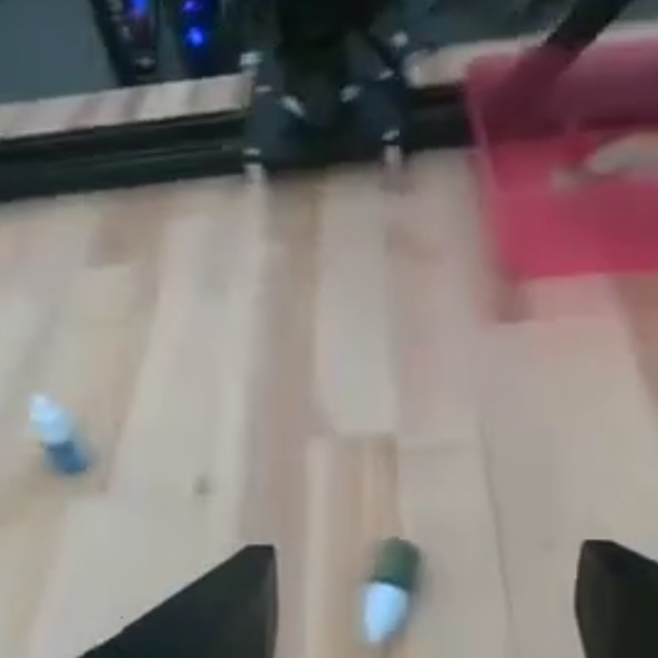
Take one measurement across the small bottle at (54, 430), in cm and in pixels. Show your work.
Actual size ≈ 4.7 cm
Edges: (40, 396), (73, 473)
Size in the image = √((73 - 40)² + (473 - 396)²) = 84 px
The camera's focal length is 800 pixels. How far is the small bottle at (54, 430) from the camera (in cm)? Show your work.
Distance = focal length · actual size / size in the image = 800 · 4.7 / 84 = 44.8 cm
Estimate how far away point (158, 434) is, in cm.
46.9
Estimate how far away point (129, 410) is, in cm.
48.6
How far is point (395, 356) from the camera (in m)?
0.491
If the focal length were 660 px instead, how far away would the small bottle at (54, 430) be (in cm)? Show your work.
Distance = focal length · actual size / size in the image = 660 · 4.7 / 84 = 36.9 cm
